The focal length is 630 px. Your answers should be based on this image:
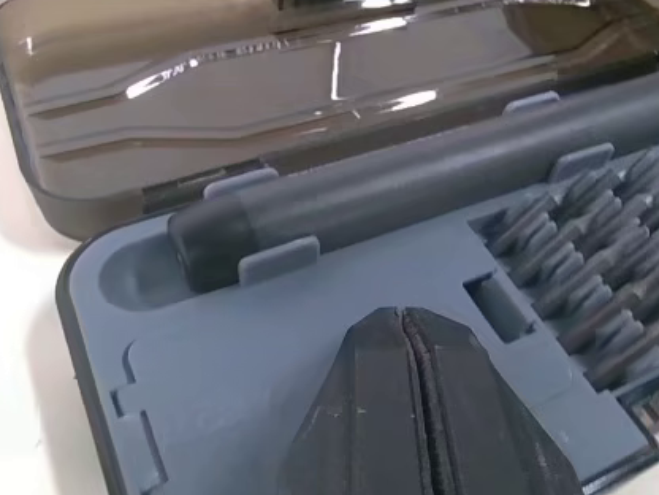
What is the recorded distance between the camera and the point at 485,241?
14.2cm

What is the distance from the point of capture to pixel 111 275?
0.422 ft

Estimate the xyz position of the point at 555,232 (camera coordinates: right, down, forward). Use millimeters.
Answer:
(50, -3, 139)

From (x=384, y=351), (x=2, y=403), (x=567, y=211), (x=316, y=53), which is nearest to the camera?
(x=384, y=351)

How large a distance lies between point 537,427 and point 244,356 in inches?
2.30

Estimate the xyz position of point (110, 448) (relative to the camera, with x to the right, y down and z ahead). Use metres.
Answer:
(-0.036, 0.033, 0.103)

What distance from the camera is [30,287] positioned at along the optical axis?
0.128 metres

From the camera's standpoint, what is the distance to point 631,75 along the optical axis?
0.491ft

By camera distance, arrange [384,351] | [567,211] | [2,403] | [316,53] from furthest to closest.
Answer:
[316,53] → [567,211] → [2,403] → [384,351]

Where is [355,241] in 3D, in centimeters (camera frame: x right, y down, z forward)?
(0.6, -0.1, 13.5)

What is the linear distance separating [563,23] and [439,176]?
0.355 feet

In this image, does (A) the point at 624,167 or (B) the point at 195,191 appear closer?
(B) the point at 195,191

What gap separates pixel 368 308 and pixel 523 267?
0.119 ft

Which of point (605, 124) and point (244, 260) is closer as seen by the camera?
point (244, 260)

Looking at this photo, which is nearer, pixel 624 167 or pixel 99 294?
pixel 99 294

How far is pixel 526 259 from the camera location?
13.5cm

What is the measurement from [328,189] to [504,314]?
45mm

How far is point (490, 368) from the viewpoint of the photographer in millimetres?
82

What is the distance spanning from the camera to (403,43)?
0.198m

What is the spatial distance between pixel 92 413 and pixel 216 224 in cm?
4.1

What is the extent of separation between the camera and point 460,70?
0.189m

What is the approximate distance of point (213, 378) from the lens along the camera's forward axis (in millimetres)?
110

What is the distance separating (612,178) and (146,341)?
0.114m
